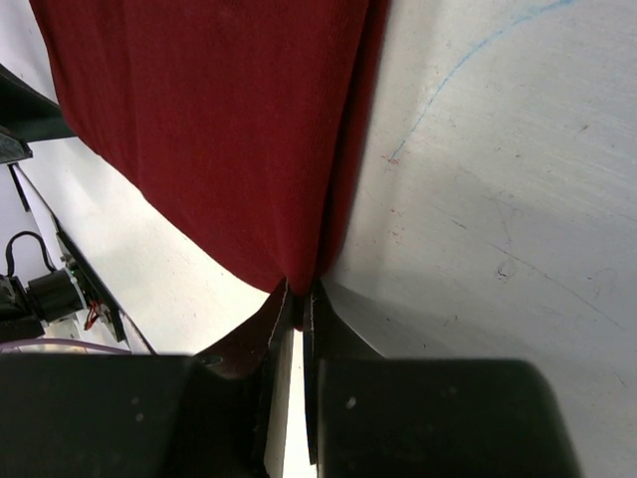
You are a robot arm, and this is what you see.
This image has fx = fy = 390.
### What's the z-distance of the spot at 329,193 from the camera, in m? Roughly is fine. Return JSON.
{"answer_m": 0.12}

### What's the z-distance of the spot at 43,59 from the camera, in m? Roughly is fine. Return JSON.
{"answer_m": 0.31}

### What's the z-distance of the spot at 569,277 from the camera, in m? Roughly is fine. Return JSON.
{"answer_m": 0.08}

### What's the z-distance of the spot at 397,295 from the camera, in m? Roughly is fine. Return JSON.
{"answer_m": 0.12}

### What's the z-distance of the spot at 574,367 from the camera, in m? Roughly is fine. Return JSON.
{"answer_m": 0.09}

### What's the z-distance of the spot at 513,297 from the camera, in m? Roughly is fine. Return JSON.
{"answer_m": 0.09}

